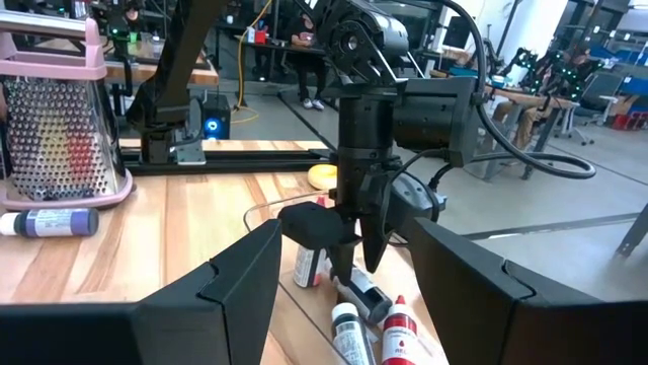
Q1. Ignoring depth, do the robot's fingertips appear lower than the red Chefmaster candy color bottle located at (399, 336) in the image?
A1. No.

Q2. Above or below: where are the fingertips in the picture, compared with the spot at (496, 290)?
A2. Above.

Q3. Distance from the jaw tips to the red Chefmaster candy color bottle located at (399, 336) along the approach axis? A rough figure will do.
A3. Approximately 6 inches.

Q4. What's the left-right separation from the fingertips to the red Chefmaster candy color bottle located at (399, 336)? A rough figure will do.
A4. 3 inches to the right.

